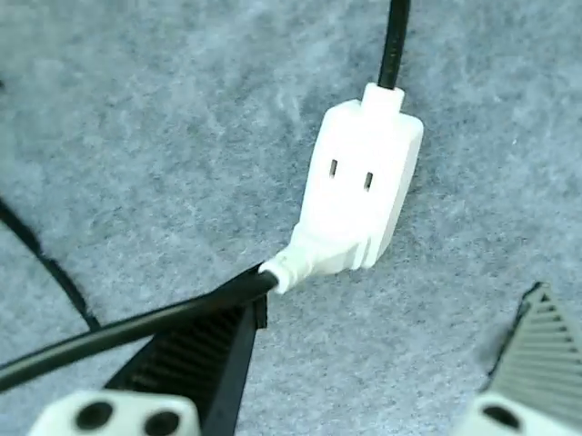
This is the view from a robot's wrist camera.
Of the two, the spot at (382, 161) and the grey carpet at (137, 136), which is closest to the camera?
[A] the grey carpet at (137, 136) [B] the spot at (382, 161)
B
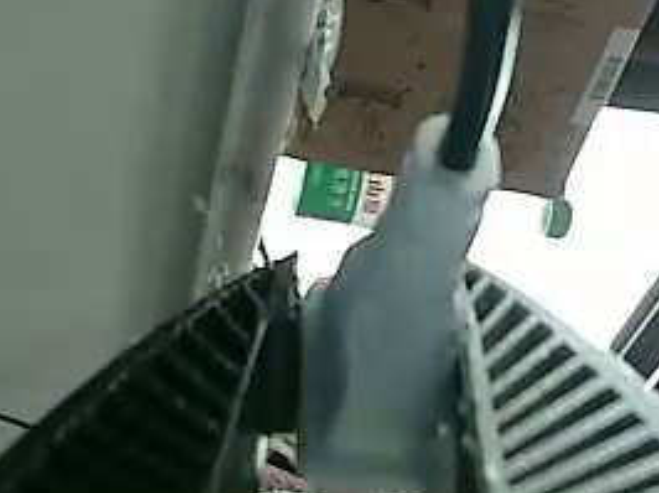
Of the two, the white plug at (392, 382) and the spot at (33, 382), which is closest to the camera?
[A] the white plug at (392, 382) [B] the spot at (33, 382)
A
